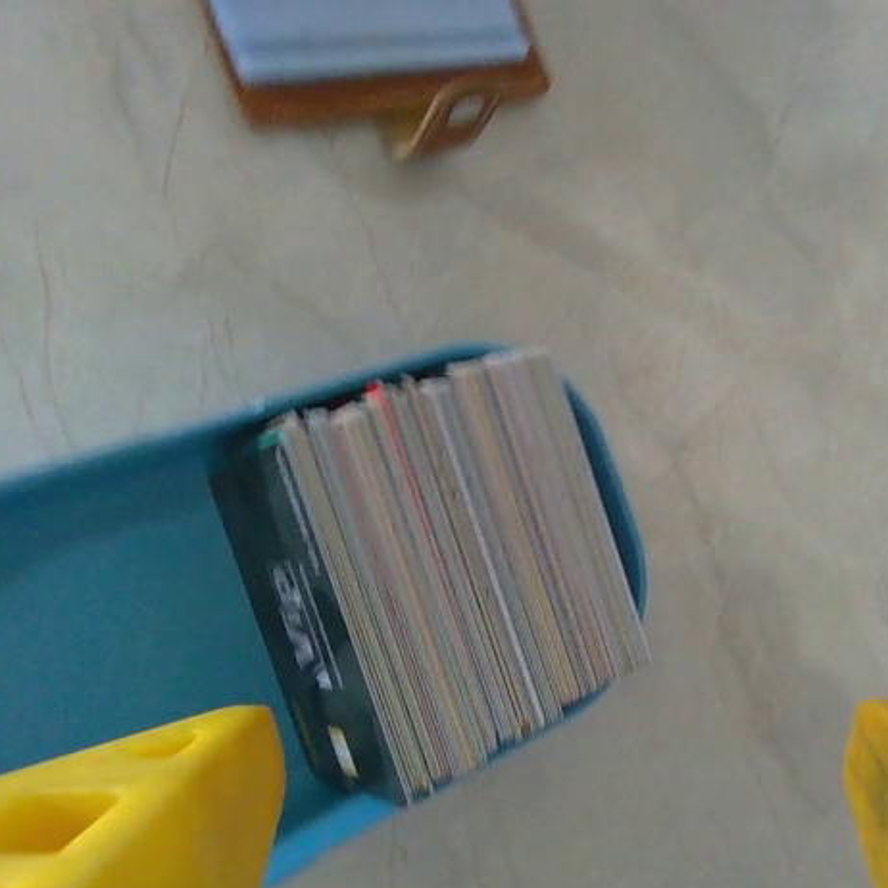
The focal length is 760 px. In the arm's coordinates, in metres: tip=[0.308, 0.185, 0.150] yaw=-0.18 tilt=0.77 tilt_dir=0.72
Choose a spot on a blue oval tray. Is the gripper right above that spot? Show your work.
Blue oval tray: pixel (62, 596)
Where the gripper would land: (373, 668)
Offset right in the image: about -0.061 m
Offset up in the image: about 0.014 m
Image right, in the arm's axes = (cos(yaw), sin(yaw)) = (cos(-0.18), sin(-0.18)) = (0.984, -0.179)
Image up, in the arm's axes = (-sin(yaw), cos(yaw)) = (0.179, 0.984)
Move = offset right * image right + offset up * image up = -0.061 * (0.984, -0.179) + 0.014 * (0.179, 0.984) = (-0.058, 0.025) m
New position = tip + move = (0.308, 0.185) + (-0.058, 0.025) = (0.250, 0.210) m
Length of the move = sqrt((-0.058)^2 + 0.025^2) = 0.063 m
Lined up (within 0.02 m)? 0.063 >= 0.02, so no
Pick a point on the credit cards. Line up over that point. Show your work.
Credit cards: pixel (456, 577)
Where the gripper would land: (373, 668)
Offset right in the image: about 0.019 m
Offset up in the image: about 0.019 m
Image right, in the arm's axes = (cos(yaw), sin(yaw)) = (cos(-0.18), sin(-0.18)) = (0.984, -0.179)
Image up, in the arm's axes = (-sin(yaw), cos(yaw)) = (0.179, 0.984)
Move = offset right * image right + offset up * image up = 0.019 * (0.984, -0.179) + 0.019 * (0.179, 0.984) = (0.022, 0.015) m
New position = tip + move = (0.308, 0.185) + (0.022, 0.015) = (0.330, 0.200) m
Length of the move = sqrt(0.022^2 + 0.015^2) = 0.027 m
Lined up already (within 0.02 m)? 0.027 >= 0.02, so no
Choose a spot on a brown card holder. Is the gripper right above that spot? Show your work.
Brown card holder: pixel (368, 74)
Where the gripper would land: (373, 668)
Offset right in the image: about 0.010 m
Offset up in the image: about 0.169 m
Image right, in the arm's axes = (cos(yaw), sin(yaw)) = (cos(-0.18), sin(-0.18)) = (0.984, -0.179)
Image up, in the arm's axes = (-sin(yaw), cos(yaw)) = (0.179, 0.984)
Move = offset right * image right + offset up * image up = 0.010 * (0.984, -0.179) + 0.169 * (0.179, 0.984) = (0.040, 0.165) m
New position = tip + move = (0.308, 0.185) + (0.040, 0.165) = (0.348, 0.350) m
Length of the move = sqrt(0.040^2 + 0.165^2) = 0.170 m
Lined up (within 0.02 m)? 0.170 >= 0.02, so no
